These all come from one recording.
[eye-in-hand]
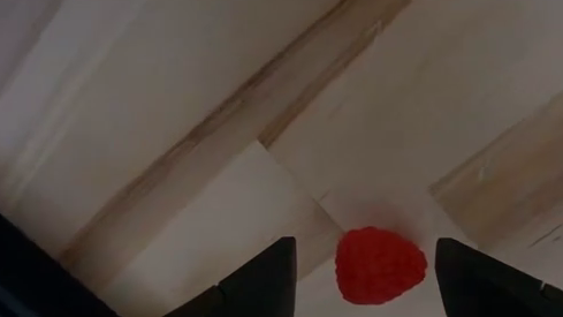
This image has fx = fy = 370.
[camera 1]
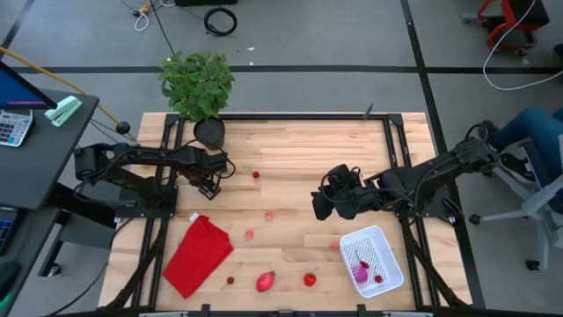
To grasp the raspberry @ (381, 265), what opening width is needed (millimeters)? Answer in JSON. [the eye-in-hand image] {"answer_mm": 28}
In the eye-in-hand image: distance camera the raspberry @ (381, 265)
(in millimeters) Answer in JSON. {"answer_mm": 105}
